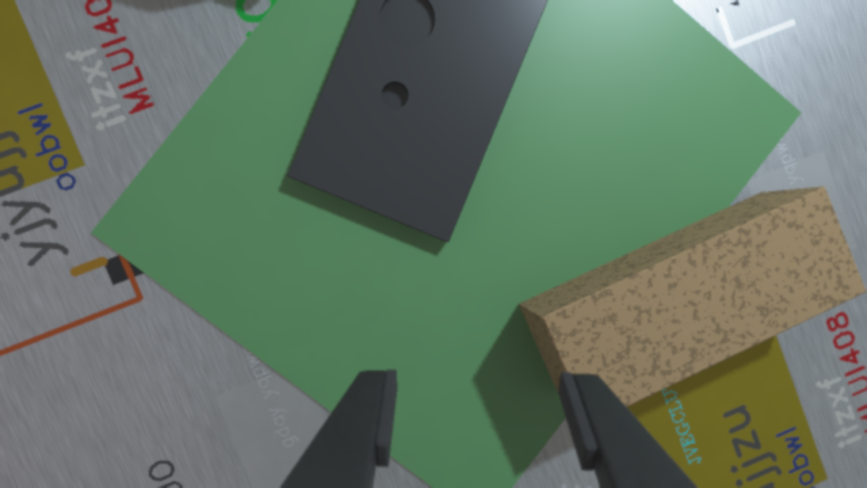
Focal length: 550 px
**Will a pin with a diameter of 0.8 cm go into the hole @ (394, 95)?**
yes

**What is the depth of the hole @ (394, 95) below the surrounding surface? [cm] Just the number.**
0.6

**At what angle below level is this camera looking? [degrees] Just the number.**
85

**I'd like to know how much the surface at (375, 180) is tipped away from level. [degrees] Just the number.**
0

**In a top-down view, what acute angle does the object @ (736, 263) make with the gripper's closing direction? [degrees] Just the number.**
25

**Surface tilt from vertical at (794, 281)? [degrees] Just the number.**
90

